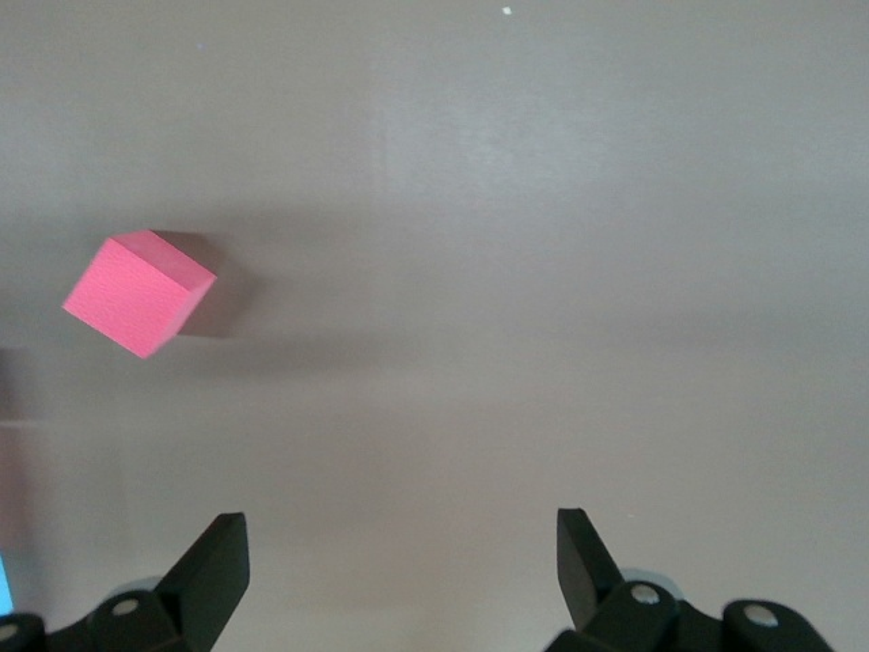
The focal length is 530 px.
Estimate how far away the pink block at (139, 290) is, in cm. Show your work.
True size ≈ 7.8 cm
Endpoints: (109, 337), (170, 245)
Size in the image = sqrt((170 - 109)^2 + (337 - 245)^2) = 110 px
Distance from the camera = focal length * true size / size in the image = 530 * 7.8 / 110 = 37.6 cm
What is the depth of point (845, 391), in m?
0.496
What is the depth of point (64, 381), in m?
0.416
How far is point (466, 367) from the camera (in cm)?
44.9
